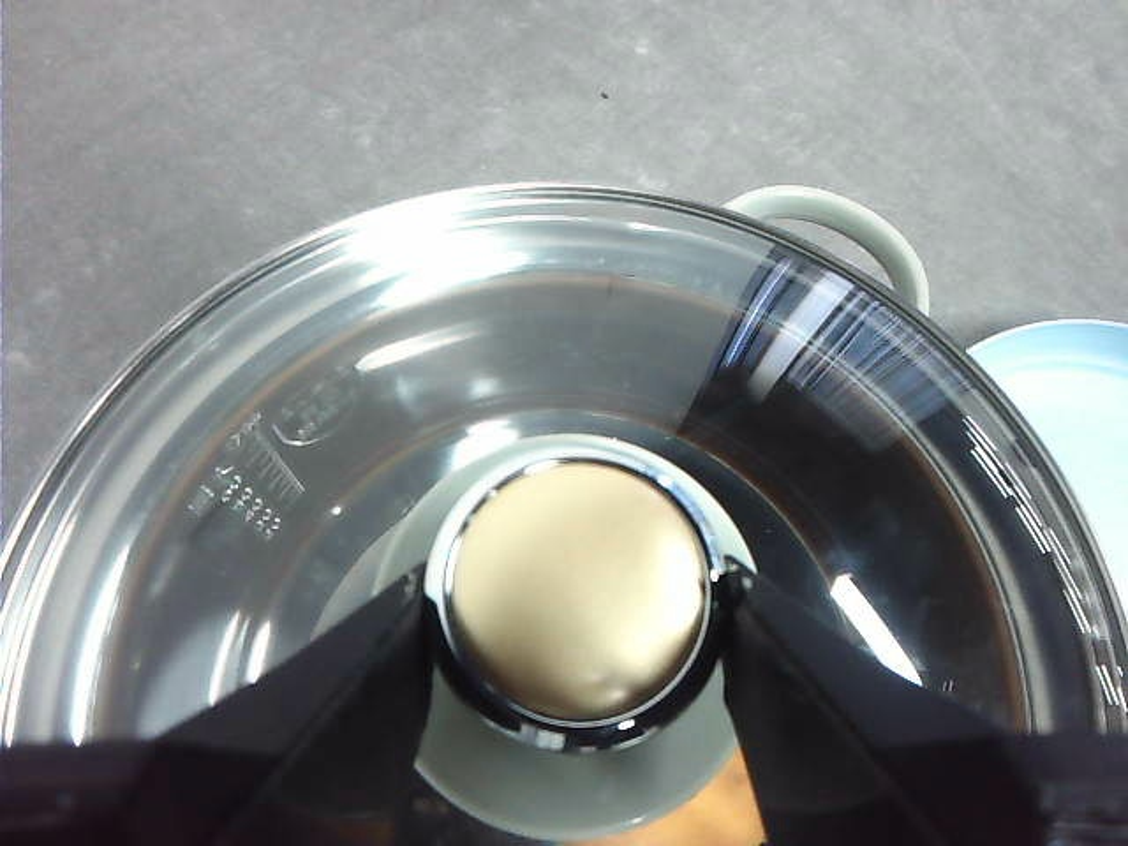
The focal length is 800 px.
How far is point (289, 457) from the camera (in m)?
0.207
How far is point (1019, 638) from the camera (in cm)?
18.9
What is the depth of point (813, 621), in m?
0.105
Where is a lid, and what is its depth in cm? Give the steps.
Position in the image: (284, 450)
Edge pixels: (53, 468), (1044, 455)
Span in the image = √((1044 - 53)² + (468 - 455)²) = 991 px
True span ≈ 22.9 cm
Depth = focal length × true span / span in the image = 800 × 22.9 / 991 = 18.5 cm
